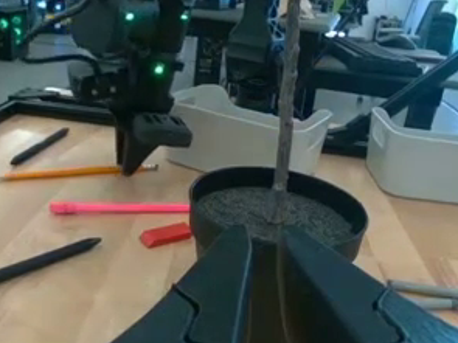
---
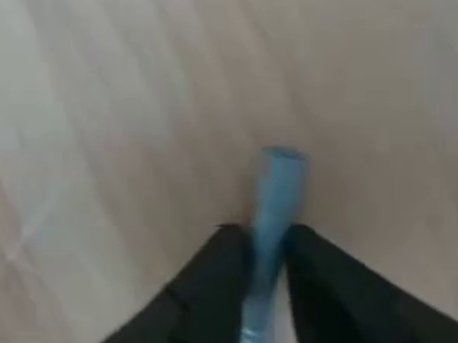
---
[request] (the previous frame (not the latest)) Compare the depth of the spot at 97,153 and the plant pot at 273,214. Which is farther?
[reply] The spot at 97,153.
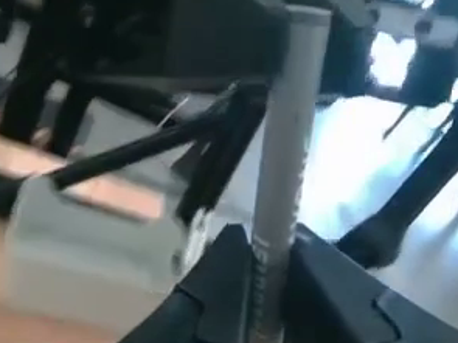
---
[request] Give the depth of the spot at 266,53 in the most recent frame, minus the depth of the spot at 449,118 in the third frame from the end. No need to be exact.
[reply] -768 mm.
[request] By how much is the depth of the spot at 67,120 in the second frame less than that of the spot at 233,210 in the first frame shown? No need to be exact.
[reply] 262 mm.
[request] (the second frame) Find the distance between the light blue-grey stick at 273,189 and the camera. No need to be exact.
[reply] 94 mm.
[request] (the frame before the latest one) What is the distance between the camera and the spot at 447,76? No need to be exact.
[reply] 90 mm.
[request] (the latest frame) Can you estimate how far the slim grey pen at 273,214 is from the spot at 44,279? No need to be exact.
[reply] 454 mm.
